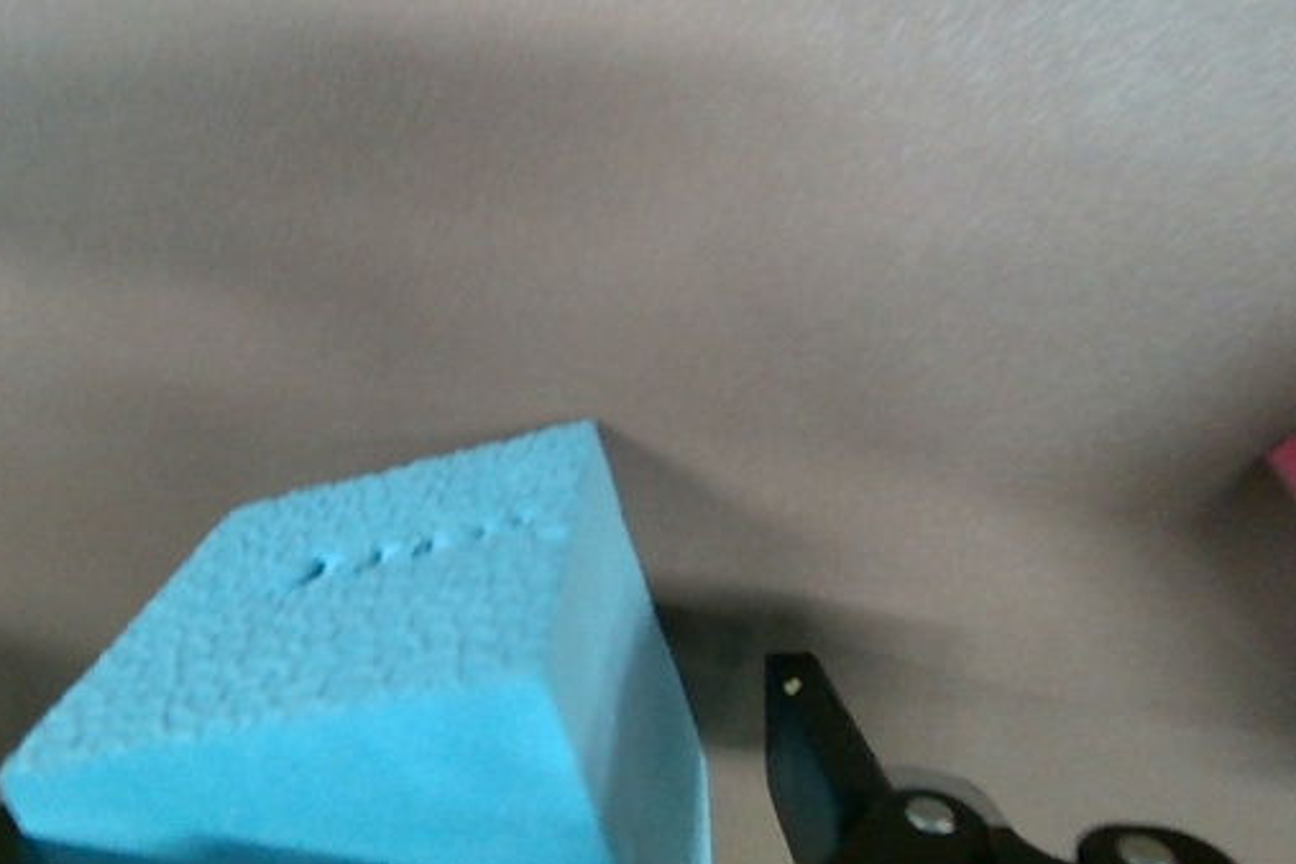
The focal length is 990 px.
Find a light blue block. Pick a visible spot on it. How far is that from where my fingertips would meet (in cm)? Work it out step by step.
Where the fingertips would meet: at (477, 671), depth ≈ 16.4 cm
Light blue block: at (374, 727), depth ≈ 9.4 cm
Forward = object depth - fingertip depth = 9.4 - 16.4 = -7.0 cm
Right of the fingertips ≈ -0.5 cm
Down from the fingertips ≈ -2.0 cm
Straight-line distance = √(forward² + right² + down²) = √((-7.0)² + (-0.5)² + (-2.0)²) = 7.3 cm
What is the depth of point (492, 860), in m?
0.100
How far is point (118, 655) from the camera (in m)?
0.119
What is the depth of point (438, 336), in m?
0.139
